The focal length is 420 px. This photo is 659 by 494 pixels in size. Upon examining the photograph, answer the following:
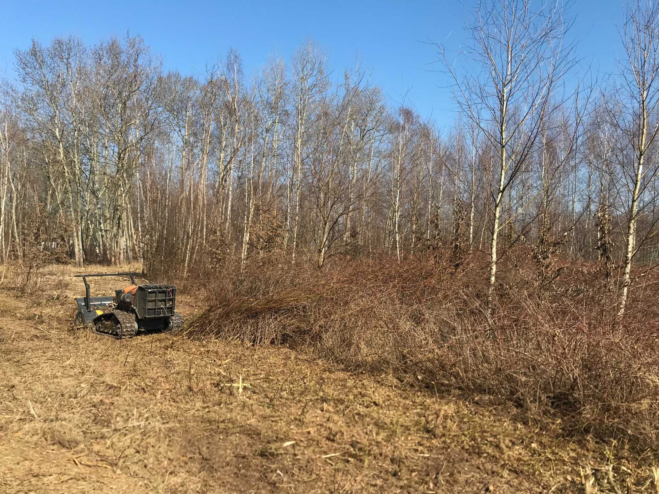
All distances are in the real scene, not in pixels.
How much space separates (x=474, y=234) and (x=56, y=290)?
12842mm

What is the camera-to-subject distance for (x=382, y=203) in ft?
68.7

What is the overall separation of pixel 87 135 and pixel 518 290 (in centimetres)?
2237

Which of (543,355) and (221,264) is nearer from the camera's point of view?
(543,355)

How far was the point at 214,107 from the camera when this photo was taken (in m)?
18.2

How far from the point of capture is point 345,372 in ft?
17.3

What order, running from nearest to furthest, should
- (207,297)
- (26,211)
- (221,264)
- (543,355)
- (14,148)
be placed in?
(543,355), (207,297), (221,264), (26,211), (14,148)

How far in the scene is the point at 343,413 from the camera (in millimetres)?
3975

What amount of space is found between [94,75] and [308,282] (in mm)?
19188

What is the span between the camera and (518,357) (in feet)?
14.6

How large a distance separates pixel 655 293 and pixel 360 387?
5.02m

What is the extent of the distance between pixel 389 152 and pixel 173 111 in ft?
39.9

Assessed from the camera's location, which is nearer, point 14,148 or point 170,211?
point 170,211

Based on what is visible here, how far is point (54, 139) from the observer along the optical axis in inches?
849

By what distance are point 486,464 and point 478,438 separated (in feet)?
1.31

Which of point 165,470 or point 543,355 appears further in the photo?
point 543,355

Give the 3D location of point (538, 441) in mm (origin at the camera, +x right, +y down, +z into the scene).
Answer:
(1744, 1623, 3465)

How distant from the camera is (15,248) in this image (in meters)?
12.8

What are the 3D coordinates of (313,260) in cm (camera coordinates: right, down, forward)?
(-39, 32, 1012)

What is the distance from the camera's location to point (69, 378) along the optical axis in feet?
16.0

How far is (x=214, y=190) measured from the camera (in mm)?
15492

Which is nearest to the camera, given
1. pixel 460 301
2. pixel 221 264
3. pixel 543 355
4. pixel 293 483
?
pixel 293 483

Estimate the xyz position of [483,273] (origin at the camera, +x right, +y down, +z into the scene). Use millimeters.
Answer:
(2720, 468, 7348)
